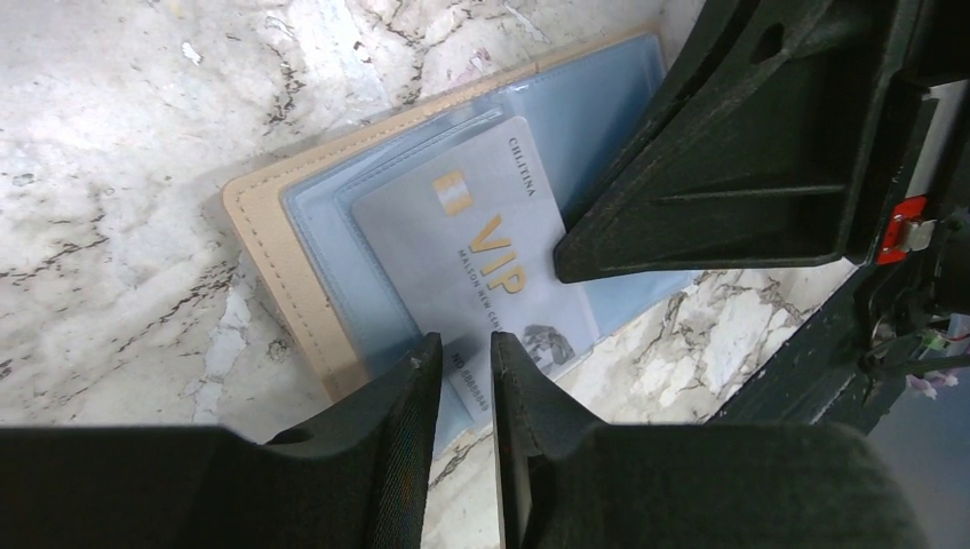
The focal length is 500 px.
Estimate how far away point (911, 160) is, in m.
0.118
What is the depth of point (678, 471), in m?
0.032
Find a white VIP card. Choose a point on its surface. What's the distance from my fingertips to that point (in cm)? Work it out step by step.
Where the fingertips would meet: pixel (465, 342), depth ≈ 14.9 cm
White VIP card: pixel (459, 223), depth ≈ 14.3 cm
Ahead = object depth - fingertip depth = 14.3 - 14.9 = -0.6 cm
Right of the fingertips ≈ -0.2 cm
Down from the fingertips ≈ -3.5 cm
Straight-line distance = √(ahead² + right² + down²) = √((-0.6)² + (-0.2)² + (-3.5)²) = 3.6 cm
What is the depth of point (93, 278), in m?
0.110
